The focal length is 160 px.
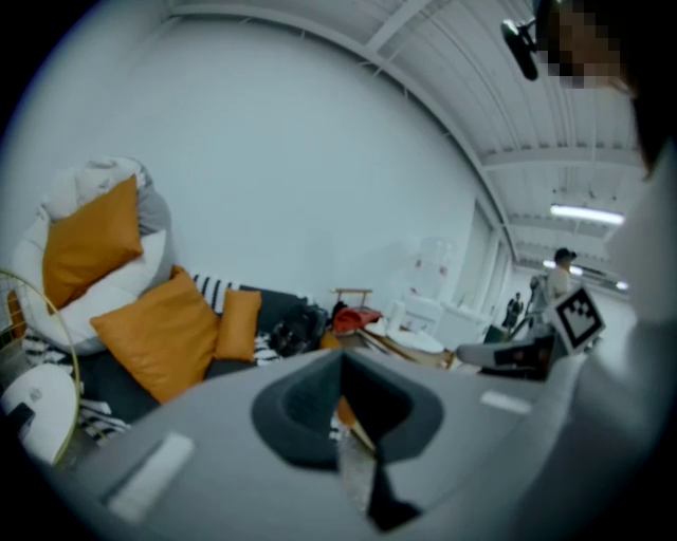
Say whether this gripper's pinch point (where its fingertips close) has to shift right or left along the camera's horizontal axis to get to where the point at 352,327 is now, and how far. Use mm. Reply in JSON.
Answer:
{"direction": "right", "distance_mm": 55}

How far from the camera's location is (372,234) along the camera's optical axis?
1.15 meters

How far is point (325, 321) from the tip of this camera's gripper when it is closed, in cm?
69.1

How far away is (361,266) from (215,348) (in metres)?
0.99

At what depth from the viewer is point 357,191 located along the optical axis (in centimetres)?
102.9

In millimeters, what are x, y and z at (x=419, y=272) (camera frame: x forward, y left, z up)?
(1137, -601, -9)

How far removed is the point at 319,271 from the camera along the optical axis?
40.38 inches

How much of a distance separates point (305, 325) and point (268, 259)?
0.43 metres

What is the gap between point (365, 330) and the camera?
72.9 cm

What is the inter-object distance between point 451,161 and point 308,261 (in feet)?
6.67

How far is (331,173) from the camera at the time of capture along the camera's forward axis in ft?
3.05

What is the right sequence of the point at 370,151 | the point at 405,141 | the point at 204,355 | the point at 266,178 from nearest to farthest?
the point at 204,355 → the point at 266,178 → the point at 370,151 → the point at 405,141

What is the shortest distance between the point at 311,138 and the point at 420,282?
1.25m

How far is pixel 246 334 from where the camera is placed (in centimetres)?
64.3

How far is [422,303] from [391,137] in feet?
4.43

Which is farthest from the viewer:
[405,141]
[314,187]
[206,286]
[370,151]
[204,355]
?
[405,141]

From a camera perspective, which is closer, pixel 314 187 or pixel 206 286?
pixel 206 286

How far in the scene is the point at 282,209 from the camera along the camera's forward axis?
853 millimetres

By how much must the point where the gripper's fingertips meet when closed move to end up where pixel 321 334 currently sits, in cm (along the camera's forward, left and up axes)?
(63.5, 10.1, -25.8)

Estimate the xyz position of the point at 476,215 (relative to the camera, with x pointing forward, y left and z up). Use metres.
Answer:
(2.096, -2.267, 0.932)

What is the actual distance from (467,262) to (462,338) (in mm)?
1197

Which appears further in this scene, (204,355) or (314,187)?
(314,187)

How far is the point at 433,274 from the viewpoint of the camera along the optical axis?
105.8cm

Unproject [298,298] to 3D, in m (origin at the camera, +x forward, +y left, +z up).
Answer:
(0.960, 0.255, -0.171)

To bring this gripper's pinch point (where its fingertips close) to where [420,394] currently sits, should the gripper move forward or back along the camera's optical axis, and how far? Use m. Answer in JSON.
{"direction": "back", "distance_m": 0.058}

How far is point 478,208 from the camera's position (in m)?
2.10
